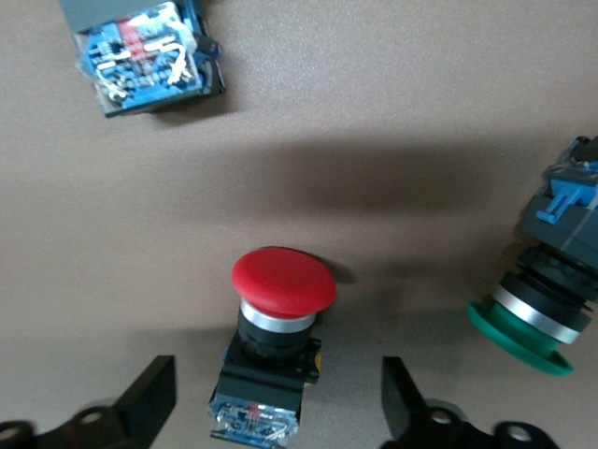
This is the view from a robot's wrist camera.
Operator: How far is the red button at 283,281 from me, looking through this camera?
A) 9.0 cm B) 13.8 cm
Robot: B)
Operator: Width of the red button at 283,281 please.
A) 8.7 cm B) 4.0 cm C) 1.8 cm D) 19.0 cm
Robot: B)
